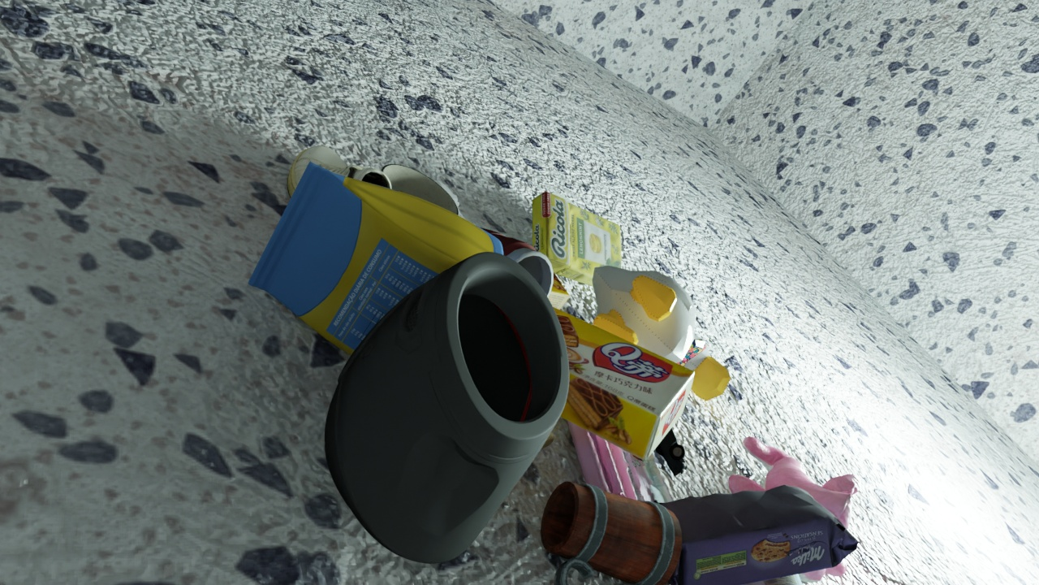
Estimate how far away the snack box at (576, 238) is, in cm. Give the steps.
Endpoints: (532, 223), (621, 265)
Actual span ≈ 16.1 cm
Span in the image = √((621 − 532)² + (265 − 223)²) = 98 px
Focal length ≈ 740 px
Distance = focal length × actual span ÷ span in the image = 740 × 16.1 ÷ 98 = 121.6 cm
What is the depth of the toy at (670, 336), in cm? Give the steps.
Endpoints: (592, 278), (729, 374)
Actual span ≈ 24.4 cm
Span in the image = √((729 − 592)² + (374 − 278)²) = 167 px
Distance = focal length × actual span ÷ span in the image = 740 × 24.4 ÷ 167 = 108.1 cm
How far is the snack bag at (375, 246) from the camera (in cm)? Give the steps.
Endpoints: (309, 164), (482, 252)
Actual span ≈ 19.0 cm
Span in the image = √((482 − 309)² + (252 − 164)²) = 194 px
Distance = focal length × actual span ÷ span in the image = 740 × 19.0 ÷ 194 = 72.5 cm
